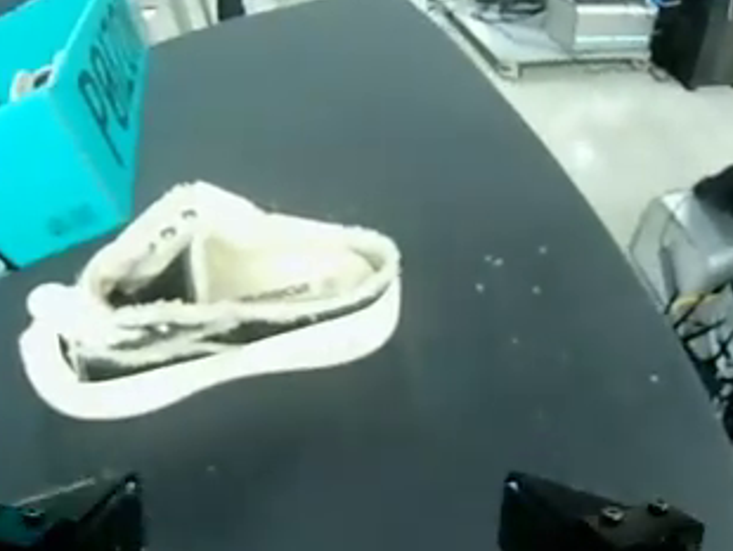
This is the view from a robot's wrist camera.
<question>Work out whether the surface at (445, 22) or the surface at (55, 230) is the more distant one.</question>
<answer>the surface at (445, 22)</answer>
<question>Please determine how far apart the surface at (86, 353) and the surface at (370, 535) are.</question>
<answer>199 millimetres</answer>
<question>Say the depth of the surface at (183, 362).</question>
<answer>280 millimetres</answer>
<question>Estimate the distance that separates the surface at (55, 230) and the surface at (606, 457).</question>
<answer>464 millimetres</answer>
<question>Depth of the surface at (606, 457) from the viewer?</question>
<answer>261 millimetres</answer>
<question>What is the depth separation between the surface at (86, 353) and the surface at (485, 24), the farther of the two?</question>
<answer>1679 millimetres</answer>
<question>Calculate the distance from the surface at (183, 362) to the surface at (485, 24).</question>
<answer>2120 millimetres</answer>
